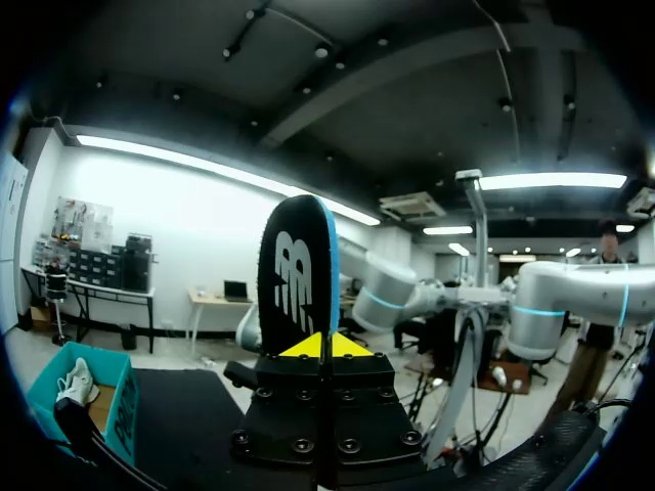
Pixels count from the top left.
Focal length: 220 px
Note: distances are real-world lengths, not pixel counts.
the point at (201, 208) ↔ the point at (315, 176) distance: 195cm.
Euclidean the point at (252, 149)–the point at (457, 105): 288cm.
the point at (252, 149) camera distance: 282cm.
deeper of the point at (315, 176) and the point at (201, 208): The point at (315, 176).
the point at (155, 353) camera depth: 175cm.
